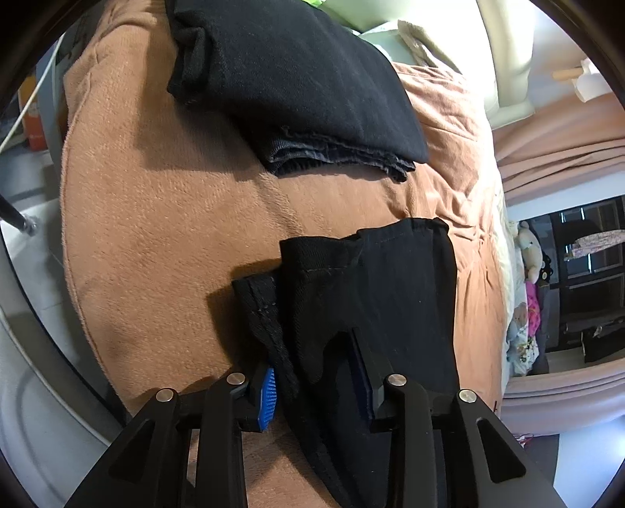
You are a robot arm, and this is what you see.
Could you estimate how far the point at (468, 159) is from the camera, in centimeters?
It's about 34.3 centimeters away.
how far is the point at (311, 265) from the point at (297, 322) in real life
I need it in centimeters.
Best guess: 2.6 centimeters.
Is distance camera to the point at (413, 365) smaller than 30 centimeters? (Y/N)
Y
